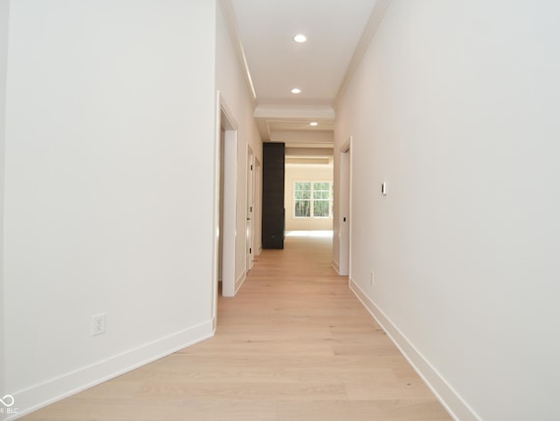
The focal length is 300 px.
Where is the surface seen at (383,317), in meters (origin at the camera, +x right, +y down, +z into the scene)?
(0.91, 0.94, 2.60)

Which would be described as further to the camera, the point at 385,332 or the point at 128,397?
the point at 385,332

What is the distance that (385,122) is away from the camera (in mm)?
2595

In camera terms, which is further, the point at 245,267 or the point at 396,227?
the point at 245,267

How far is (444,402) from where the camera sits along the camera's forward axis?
1572mm

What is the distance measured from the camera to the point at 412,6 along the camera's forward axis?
2056 mm

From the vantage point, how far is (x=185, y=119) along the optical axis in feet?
7.50

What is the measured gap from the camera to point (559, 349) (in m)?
0.93

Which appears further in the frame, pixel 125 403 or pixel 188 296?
pixel 188 296

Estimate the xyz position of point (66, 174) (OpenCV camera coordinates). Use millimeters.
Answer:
(-1173, -201, 1703)

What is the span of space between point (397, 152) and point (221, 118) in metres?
1.85

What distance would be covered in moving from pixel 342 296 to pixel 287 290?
69 cm

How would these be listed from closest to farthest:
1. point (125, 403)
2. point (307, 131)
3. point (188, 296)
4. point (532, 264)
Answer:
point (532, 264) → point (125, 403) → point (188, 296) → point (307, 131)

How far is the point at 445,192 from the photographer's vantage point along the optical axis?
1611 millimetres

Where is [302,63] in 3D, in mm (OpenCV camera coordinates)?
(290, -1833, 3756)

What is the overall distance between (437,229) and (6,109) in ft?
7.67

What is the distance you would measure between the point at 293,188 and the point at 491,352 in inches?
477

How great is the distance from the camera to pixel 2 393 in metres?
1.51

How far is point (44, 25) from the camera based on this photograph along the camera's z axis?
5.36 ft

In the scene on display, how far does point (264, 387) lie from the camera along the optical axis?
176 centimetres

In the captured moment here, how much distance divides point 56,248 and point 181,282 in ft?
2.72

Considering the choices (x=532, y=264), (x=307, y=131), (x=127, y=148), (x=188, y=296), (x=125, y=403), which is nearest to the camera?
(x=532, y=264)

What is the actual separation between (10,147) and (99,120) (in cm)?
45
